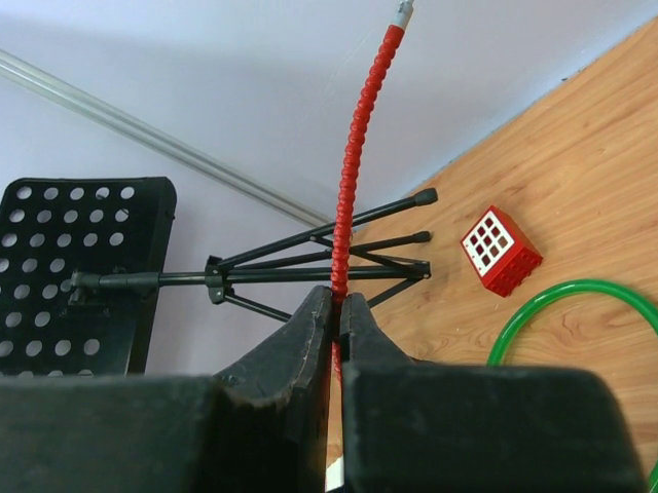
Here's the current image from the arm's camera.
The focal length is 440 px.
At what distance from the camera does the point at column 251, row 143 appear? It's 850 millimeters away.
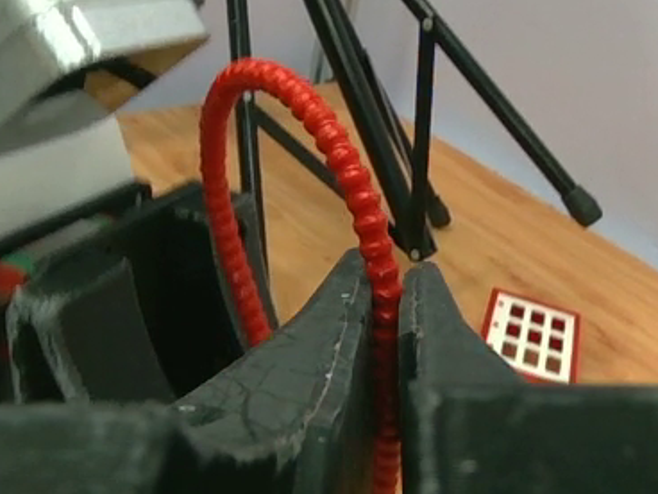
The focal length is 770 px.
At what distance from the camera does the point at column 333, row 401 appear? It's 82 millimeters away.
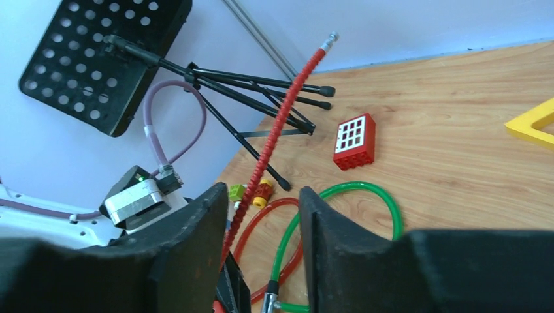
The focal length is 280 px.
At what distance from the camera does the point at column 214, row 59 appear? It's 860 millimeters away.
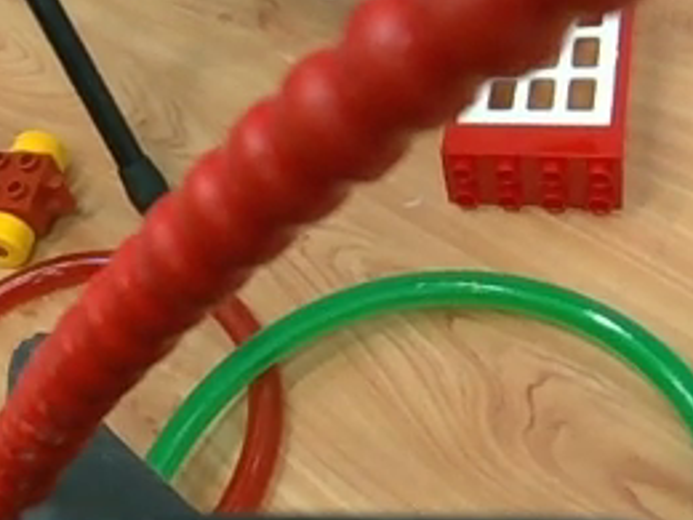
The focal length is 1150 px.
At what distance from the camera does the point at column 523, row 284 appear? It's 442 millimeters away.
